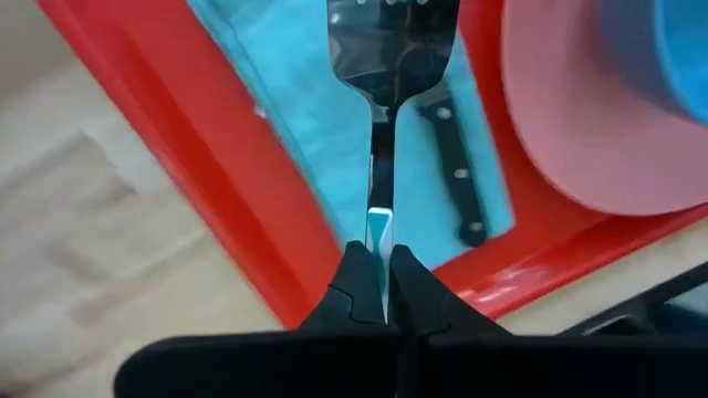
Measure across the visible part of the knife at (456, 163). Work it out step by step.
Physical size ≈ 1.9 cm
Edges: (441, 169), (469, 159)
Size in pixels = √((469 − 441)² + (169 − 159)²) = 30 px
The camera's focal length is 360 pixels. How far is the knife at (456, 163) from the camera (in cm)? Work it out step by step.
Distance from the camera = focal length × physical size ÷ size in pixels = 360 × 1.9 ÷ 30 = 22.8 cm
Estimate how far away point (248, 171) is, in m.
0.22
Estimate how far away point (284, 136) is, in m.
0.21
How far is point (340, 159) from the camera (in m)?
0.22
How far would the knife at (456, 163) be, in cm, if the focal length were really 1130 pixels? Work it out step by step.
Distance from the camera = focal length × physical size ÷ size in pixels = 1130 × 1.9 ÷ 30 = 71.6 cm
